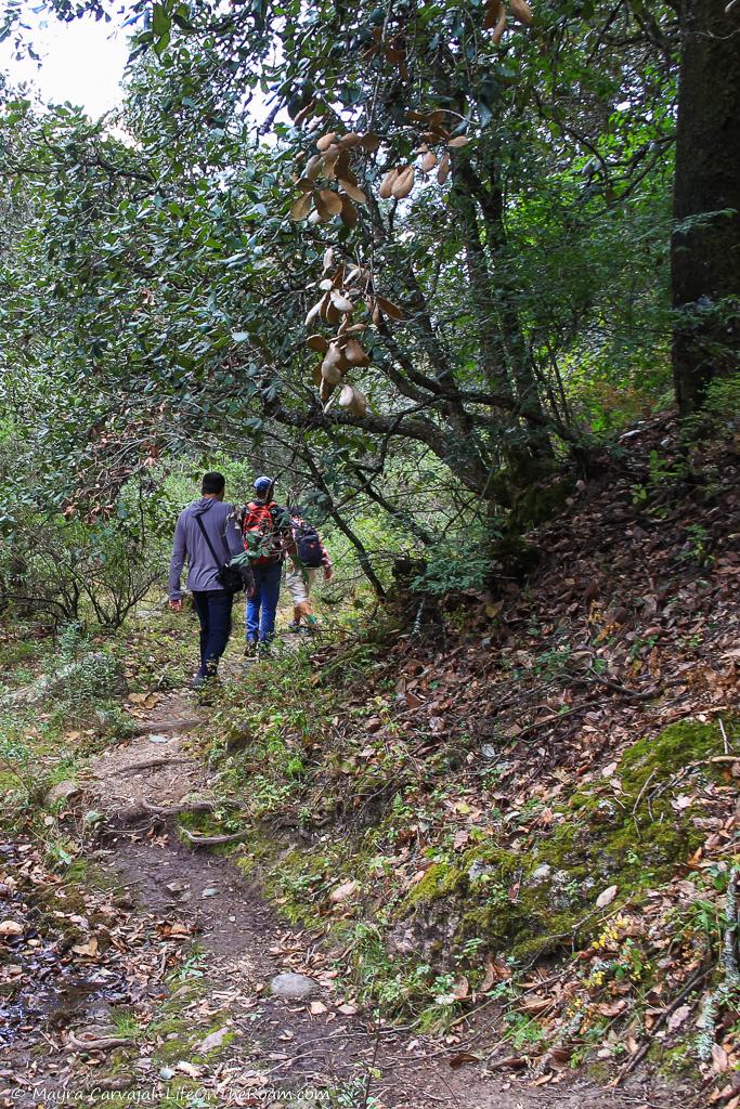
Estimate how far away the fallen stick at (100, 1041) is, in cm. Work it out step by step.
Endpoints: (67, 1040), (135, 1046)
Actual size: about 33.8 cm
Apparent size = sqrt((135 - 67)^2 + (1046 - 1040)^2) = 68 px
Focal length: about 880 px
Depth = focal length * actual size / apparent size = 880 * 33.8 / 68 = 437.4 cm
